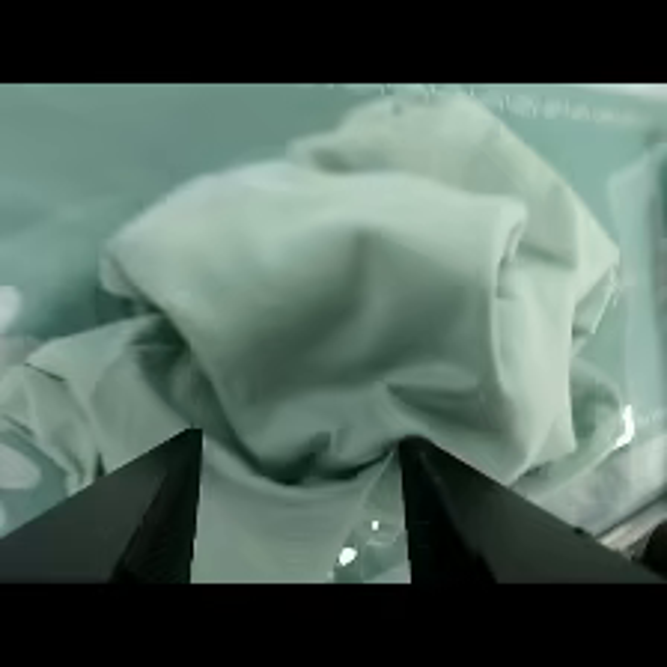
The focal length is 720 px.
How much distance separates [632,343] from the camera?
0.565m

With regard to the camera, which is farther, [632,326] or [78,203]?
[632,326]

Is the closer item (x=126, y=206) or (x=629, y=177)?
(x=126, y=206)

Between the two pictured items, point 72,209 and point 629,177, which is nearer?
point 72,209

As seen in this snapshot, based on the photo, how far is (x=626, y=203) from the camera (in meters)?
0.544

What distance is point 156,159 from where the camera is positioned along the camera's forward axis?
0.279m

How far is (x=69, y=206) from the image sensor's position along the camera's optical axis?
25.8cm

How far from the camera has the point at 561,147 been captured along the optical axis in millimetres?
477

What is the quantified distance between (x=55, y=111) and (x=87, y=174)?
24 millimetres

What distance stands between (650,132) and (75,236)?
1.588 ft

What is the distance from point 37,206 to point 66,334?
0.046 meters

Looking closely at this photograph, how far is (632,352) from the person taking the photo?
566 mm

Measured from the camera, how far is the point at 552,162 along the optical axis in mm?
471

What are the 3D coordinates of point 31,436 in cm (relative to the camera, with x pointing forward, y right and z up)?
(25.3, -9.9, -3.2)

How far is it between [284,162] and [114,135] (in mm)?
80

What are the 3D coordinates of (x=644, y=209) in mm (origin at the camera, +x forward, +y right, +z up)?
(565, 263, 107)

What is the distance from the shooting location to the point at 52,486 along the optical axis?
0.852ft

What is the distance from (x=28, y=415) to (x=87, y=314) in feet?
0.138

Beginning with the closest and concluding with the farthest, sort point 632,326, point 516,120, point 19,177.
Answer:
point 19,177
point 516,120
point 632,326

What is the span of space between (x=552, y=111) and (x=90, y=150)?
0.325 metres

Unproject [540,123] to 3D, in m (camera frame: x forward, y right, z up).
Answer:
(0.459, 0.147, 0.142)

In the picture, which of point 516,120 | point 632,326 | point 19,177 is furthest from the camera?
point 632,326

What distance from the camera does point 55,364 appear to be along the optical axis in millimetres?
250
